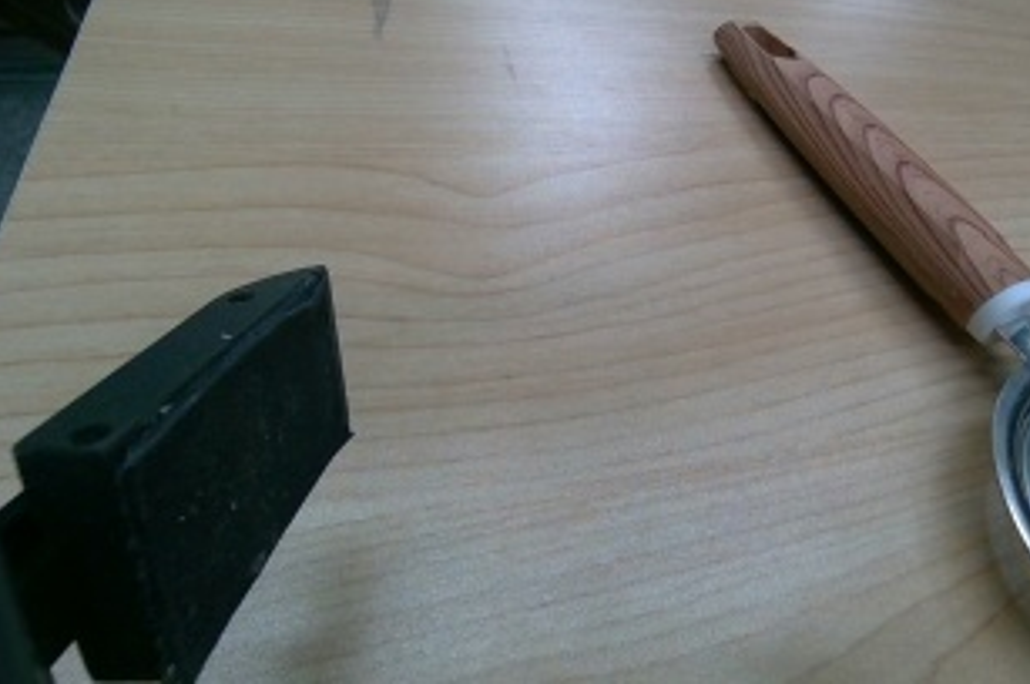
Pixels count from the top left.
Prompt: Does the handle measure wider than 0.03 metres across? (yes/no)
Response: no

